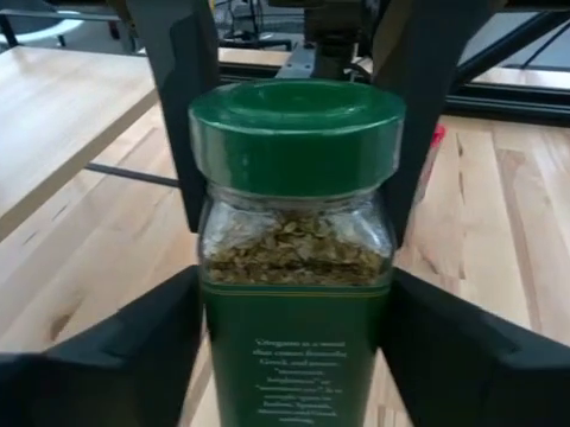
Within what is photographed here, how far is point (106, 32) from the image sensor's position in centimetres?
308.7

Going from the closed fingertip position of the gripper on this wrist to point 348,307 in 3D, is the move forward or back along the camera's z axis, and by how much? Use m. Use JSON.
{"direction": "back", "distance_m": 0.028}

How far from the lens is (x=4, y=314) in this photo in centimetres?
30.6

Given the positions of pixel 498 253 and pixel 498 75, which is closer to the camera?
pixel 498 253

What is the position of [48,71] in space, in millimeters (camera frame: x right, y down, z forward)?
(-208, -125, 320)

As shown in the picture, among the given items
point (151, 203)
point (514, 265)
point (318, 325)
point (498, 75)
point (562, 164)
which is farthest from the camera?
point (498, 75)

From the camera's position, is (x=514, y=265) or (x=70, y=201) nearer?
(x=514, y=265)

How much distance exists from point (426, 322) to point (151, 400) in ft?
0.178

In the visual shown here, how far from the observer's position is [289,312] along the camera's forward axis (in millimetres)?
82

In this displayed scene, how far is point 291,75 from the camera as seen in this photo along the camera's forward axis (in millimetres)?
595

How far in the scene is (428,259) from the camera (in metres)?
0.359

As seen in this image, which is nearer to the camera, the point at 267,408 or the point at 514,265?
the point at 267,408

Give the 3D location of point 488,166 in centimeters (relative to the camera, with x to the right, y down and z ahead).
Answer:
(23.4, -5.4, 46.4)

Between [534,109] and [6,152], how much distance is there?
1.948 ft

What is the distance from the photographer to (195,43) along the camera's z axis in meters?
0.088

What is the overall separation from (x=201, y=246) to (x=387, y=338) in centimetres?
5.0

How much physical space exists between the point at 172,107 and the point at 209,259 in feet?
0.127

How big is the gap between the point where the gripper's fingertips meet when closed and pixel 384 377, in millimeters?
205

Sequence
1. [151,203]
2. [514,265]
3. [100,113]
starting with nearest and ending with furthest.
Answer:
[100,113]
[514,265]
[151,203]

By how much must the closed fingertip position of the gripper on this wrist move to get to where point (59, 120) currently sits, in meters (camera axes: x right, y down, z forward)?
(-0.158, -0.085, 0.146)

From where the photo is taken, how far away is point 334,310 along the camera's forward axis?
0.267ft

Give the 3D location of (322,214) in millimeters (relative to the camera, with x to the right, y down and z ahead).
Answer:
(7, 0, 73)

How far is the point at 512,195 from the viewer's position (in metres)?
0.427

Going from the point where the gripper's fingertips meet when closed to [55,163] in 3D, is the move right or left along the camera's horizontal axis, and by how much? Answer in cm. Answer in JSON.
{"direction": "left", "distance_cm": 13.8}

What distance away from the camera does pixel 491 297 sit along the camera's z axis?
0.329 meters

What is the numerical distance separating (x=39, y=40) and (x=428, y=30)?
1.820 metres

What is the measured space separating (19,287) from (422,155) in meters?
0.369
